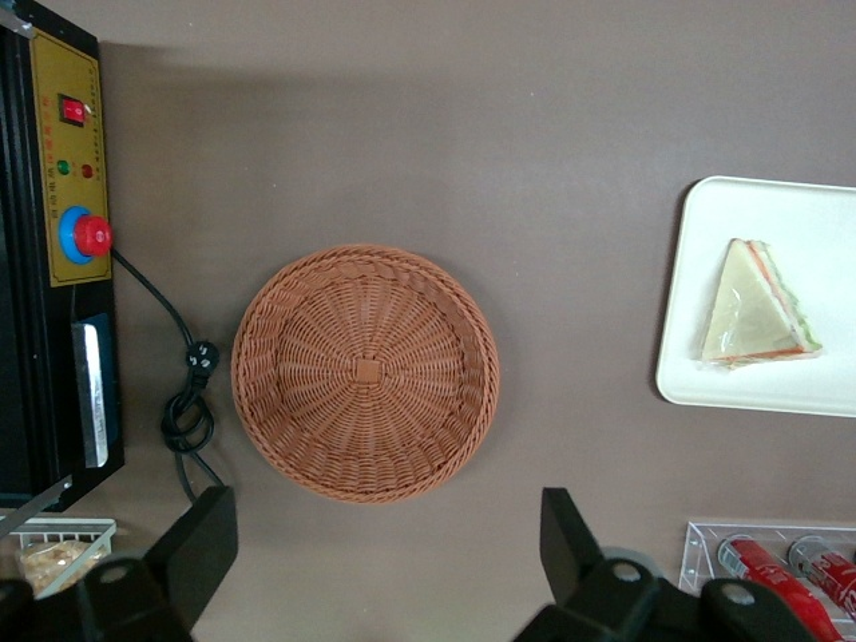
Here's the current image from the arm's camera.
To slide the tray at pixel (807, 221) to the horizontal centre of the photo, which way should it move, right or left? left
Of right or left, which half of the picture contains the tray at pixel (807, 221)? right
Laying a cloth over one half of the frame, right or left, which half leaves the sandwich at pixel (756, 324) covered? right
